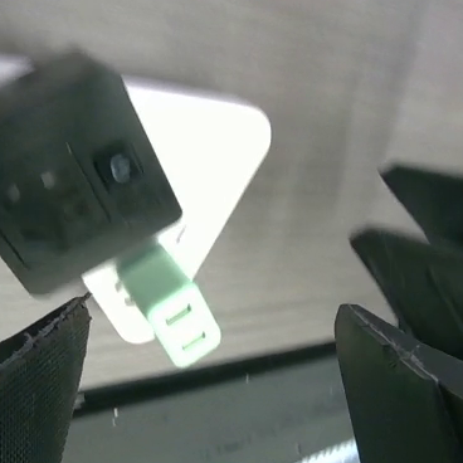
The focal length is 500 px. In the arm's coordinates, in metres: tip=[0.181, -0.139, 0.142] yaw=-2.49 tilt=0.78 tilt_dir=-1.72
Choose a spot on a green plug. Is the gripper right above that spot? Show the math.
Green plug: pixel (159, 287)
Going straight down, the gripper lands at: (64, 206)
Gap right in the image ≈ 0.014 m
Gap up in the image ≈ -0.021 m
Image right, in the arm's axes = (cos(yaw), sin(yaw)) = (cos(-2.49), sin(-2.49)) = (-0.795, -0.606)
Image up, in the arm's axes = (-sin(yaw), cos(yaw)) = (0.606, -0.795)
Move = gap right · image right + gap up · image up = 0.014 · (-0.795, -0.606) + (-0.021) · (0.606, -0.795) = (-0.024, 0.008) m
New position = tip + move = (0.181, -0.139) + (-0.024, 0.008) = (0.157, -0.131) m
Distance to move = √((-0.024)² + 0.008²) = 0.025 m
Lined up (within 0.02 m)? 0.025 ≥ 0.02, so no
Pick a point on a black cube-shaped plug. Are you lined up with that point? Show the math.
Black cube-shaped plug: pixel (47, 160)
Going straight down, the gripper lands at: (64, 206)
Gap right in the image ≈ -0.033 m
Gap up in the image ≈ 0.042 m
Image right, in the arm's axes = (cos(yaw), sin(yaw)) = (cos(-2.49), sin(-2.49)) = (-0.795, -0.606)
Image up, in the arm's axes = (-sin(yaw), cos(yaw)) = (0.606, -0.795)
Move = gap right · image right + gap up · image up = -0.033 · (-0.795, -0.606) + 0.042 · (0.606, -0.795) = (0.052, -0.013) m
New position = tip + move = (0.181, -0.139) + (0.052, -0.013) = (0.233, -0.152) m
Distance to move = √(0.052² + (-0.013)²) = 0.054 m
Lined up (within 0.02 m)? 0.054 ≥ 0.02, so no
